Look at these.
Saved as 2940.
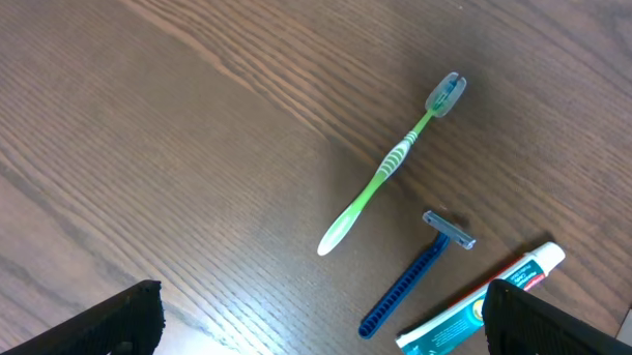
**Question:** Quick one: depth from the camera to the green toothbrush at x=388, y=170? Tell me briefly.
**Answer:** About 28.1 cm.

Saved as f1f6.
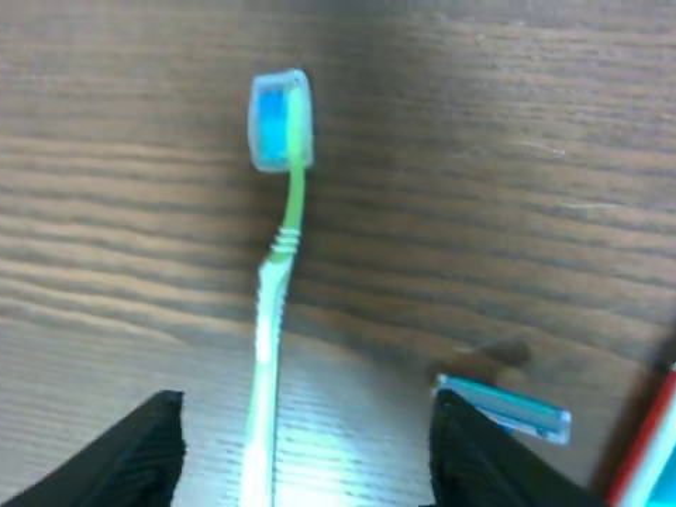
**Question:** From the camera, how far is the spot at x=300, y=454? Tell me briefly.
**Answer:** 17.9 cm.

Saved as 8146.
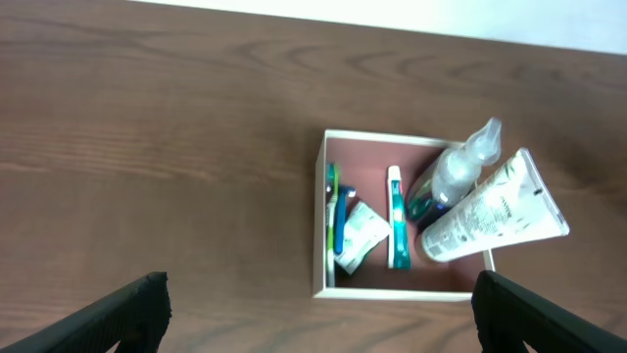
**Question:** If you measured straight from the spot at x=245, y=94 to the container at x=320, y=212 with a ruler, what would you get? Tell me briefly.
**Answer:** Approximately 25.2 cm.

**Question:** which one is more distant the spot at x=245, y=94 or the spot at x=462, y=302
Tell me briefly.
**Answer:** Farther: the spot at x=245, y=94

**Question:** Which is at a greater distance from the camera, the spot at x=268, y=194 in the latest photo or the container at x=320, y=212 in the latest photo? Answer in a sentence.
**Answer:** The farther one is the spot at x=268, y=194 in the latest photo.

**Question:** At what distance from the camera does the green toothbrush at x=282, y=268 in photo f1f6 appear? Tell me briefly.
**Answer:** Estimated at 18.6 cm.

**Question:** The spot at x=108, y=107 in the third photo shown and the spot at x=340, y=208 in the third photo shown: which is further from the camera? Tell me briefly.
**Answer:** Probably the spot at x=108, y=107 in the third photo shown.

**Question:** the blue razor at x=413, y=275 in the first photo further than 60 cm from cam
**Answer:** nope

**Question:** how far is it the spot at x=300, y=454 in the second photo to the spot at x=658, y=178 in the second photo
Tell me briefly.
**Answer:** approx 17.7 cm

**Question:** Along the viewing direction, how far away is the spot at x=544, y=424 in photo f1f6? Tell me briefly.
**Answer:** It's roughly 15.9 cm from the lens.

